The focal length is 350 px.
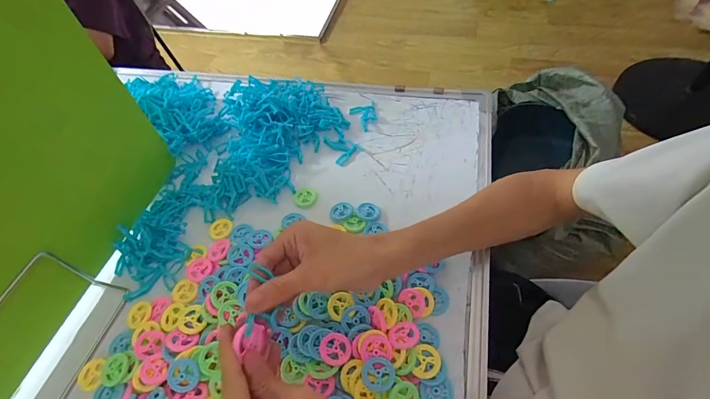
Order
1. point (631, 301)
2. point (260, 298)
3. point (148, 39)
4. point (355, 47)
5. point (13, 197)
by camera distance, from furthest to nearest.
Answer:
point (355, 47)
point (148, 39)
point (13, 197)
point (631, 301)
point (260, 298)

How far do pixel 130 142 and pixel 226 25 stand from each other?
245.9cm

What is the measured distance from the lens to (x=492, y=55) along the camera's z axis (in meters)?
1.414

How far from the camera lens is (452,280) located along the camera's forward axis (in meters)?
0.378

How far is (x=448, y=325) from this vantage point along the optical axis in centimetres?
35.3

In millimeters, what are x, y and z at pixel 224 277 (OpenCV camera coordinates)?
(-147, 89, 394)

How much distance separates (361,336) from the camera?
1.098 ft

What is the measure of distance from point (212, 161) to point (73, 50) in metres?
0.196

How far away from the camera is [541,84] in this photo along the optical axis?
2.950 feet

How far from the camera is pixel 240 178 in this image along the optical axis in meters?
0.453

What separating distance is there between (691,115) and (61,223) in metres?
1.754

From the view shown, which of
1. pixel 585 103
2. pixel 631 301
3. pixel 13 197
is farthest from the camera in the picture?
pixel 585 103

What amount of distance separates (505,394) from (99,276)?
0.486 meters

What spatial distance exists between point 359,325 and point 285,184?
21.5 centimetres

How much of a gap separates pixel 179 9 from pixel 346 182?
2.571 m

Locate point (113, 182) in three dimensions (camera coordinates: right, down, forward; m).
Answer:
(-0.307, -0.022, 0.444)

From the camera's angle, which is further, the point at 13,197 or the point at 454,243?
the point at 13,197

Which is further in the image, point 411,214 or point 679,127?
point 679,127

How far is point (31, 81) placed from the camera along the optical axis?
1.211 ft

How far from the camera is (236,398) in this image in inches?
8.82

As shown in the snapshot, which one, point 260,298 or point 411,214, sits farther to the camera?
point 411,214

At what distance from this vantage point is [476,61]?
142.0 cm

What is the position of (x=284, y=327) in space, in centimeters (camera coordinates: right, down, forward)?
(-7.3, 13.2, 35.9)
